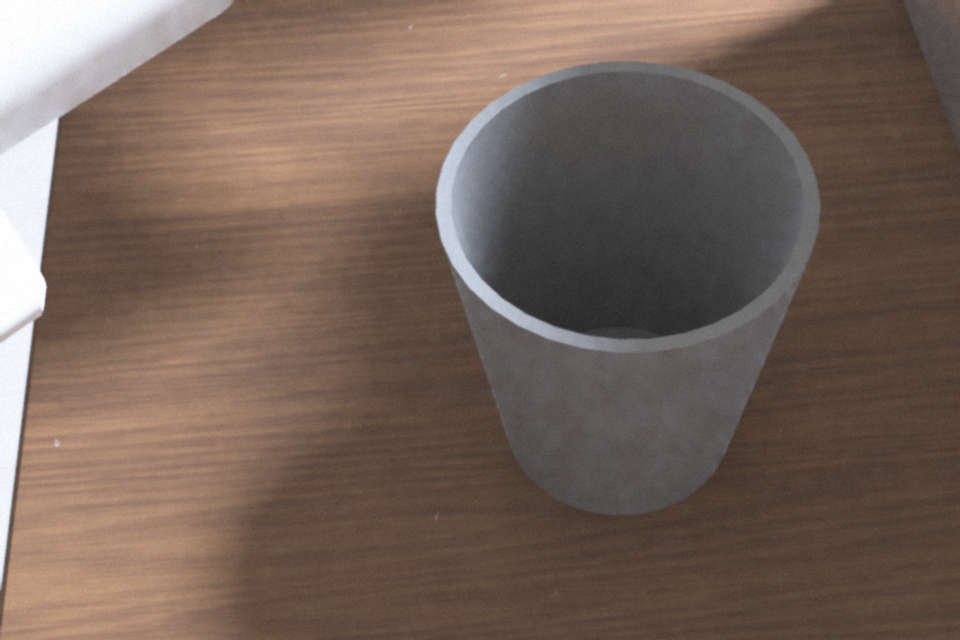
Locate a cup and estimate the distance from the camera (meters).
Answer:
[625, 255], 0.389 meters

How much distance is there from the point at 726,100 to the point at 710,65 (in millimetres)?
119

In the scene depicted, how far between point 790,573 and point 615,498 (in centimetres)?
4.2

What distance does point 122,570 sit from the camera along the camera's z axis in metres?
0.38

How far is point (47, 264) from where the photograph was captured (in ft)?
1.41

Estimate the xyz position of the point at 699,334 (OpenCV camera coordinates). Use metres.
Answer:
(0.041, 0.003, 0.310)

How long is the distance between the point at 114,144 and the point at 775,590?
0.21m

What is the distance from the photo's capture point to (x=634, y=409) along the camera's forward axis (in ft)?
1.08

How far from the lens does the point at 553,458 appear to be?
36.2 centimetres

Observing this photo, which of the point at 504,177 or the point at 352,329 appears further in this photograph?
the point at 352,329

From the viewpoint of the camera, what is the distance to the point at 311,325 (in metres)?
0.41

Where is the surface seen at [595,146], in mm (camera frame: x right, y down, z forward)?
(25, -38, 365)

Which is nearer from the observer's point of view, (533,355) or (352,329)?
(533,355)

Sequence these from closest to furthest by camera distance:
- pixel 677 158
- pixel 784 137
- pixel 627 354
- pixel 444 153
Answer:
pixel 627 354 → pixel 784 137 → pixel 677 158 → pixel 444 153

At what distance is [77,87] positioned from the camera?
12.14 inches

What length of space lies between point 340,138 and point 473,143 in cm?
11.6

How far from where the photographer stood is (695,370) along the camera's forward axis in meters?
0.32

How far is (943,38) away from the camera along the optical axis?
1.401ft
